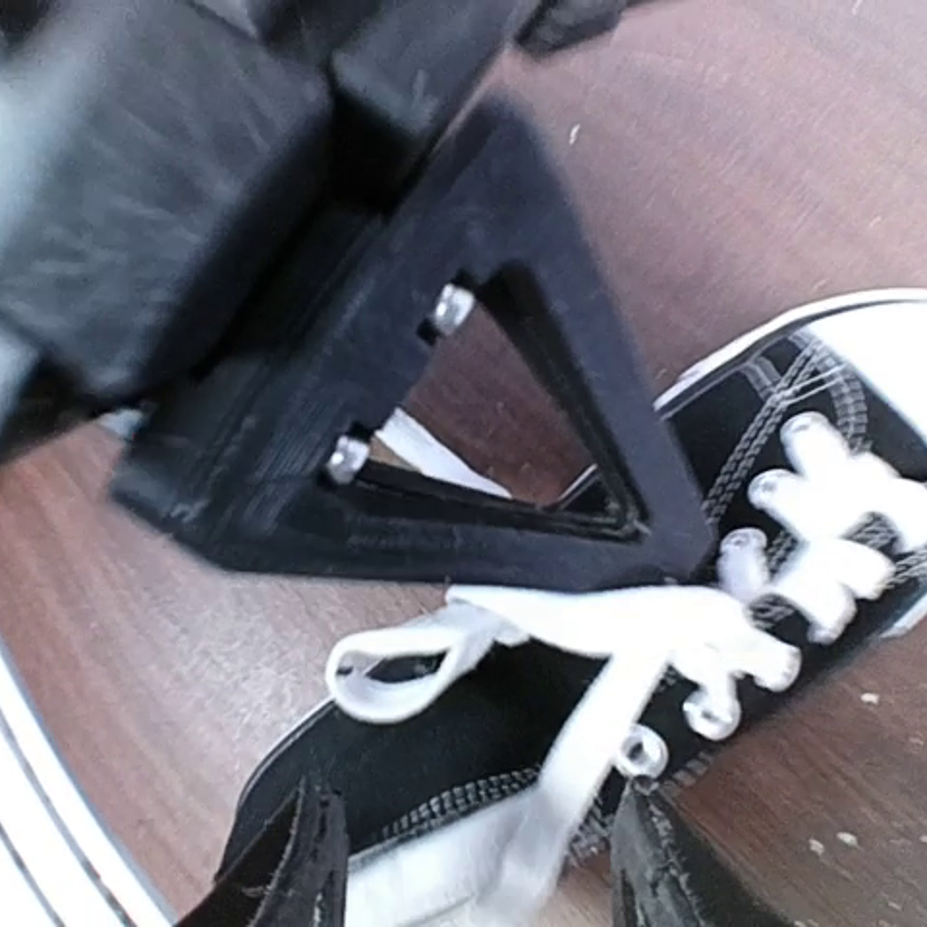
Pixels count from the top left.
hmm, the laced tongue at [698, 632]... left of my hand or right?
right

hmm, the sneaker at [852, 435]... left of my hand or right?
right

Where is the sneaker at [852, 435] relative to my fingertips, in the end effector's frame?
right 9.1 cm, up 3.7 cm and forward 6.7 cm

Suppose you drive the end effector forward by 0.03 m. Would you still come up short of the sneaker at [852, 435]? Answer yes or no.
yes

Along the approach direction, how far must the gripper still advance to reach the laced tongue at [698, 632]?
about 2.6 cm

